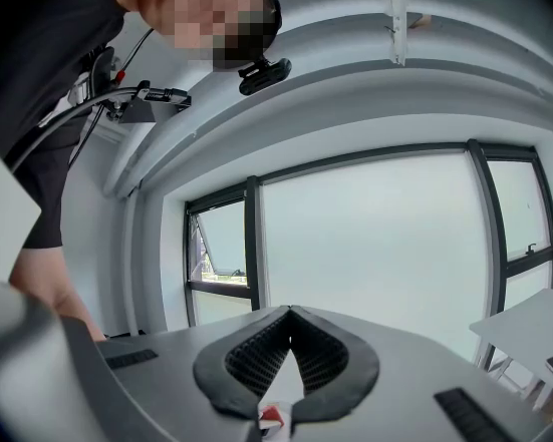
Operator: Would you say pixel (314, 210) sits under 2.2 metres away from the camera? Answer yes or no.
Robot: Yes.
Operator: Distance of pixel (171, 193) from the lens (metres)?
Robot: Approx. 1.30 metres.
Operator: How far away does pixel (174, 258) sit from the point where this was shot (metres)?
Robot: Approx. 1.34 metres.
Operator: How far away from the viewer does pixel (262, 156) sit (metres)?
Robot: Approx. 0.91 metres.
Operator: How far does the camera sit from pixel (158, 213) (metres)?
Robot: Approx. 1.34 metres.
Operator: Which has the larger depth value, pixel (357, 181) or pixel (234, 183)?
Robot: Pixel (234, 183).
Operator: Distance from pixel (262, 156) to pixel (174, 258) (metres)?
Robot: Approx. 1.26 metres.
